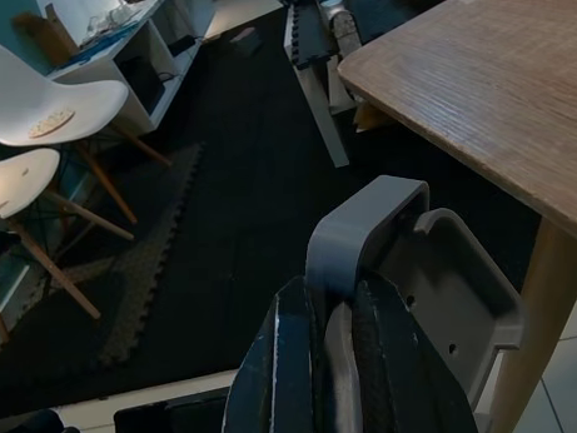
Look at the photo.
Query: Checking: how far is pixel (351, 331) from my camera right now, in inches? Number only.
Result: 3.5
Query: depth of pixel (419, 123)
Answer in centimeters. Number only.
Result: 30.1
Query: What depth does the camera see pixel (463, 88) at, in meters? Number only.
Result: 0.315
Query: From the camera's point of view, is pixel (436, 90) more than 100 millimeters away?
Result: yes
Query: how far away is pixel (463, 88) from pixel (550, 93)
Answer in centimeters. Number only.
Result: 5.4
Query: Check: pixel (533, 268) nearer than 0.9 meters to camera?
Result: yes
